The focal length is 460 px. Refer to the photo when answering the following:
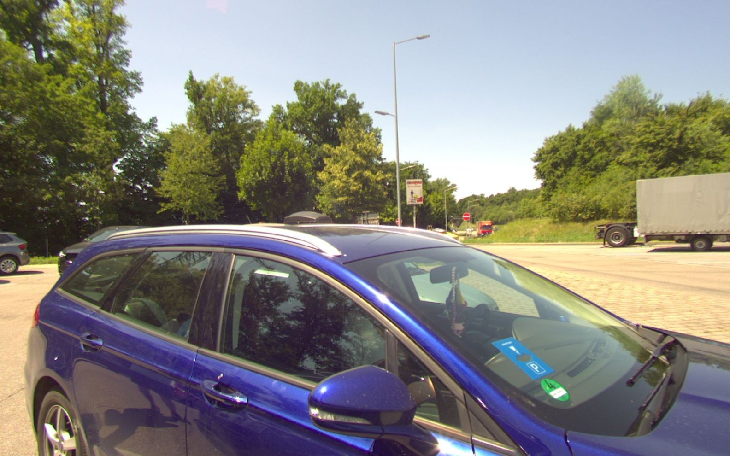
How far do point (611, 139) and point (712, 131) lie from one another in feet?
36.3

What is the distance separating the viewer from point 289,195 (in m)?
34.2

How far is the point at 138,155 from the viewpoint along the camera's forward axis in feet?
121

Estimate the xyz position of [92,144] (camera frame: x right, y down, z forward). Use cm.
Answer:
(-1669, -496, 2689)

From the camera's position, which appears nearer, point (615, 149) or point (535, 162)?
point (615, 149)

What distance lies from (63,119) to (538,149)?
44194 millimetres

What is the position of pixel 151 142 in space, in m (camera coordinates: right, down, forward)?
(-18.30, -7.11, 37.99)

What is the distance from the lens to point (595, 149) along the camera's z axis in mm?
48271

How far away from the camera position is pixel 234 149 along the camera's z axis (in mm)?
48655

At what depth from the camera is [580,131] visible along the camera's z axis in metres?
51.4

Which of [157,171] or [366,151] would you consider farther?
[157,171]

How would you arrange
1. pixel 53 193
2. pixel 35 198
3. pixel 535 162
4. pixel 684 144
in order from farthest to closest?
1. pixel 535 162
2. pixel 684 144
3. pixel 53 193
4. pixel 35 198

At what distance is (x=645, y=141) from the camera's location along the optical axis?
37.8 metres

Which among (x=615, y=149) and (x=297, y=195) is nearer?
(x=297, y=195)

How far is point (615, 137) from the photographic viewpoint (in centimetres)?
4992

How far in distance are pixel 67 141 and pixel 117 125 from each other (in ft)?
30.2

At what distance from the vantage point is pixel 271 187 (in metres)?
34.2

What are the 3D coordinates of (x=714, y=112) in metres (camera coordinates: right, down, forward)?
(29.30, -9.50, 41.26)

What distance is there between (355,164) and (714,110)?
1367 inches

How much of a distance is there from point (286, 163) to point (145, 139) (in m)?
16.1

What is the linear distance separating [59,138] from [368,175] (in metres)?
18.1

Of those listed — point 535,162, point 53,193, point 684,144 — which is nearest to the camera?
point 53,193

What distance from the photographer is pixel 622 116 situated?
147ft
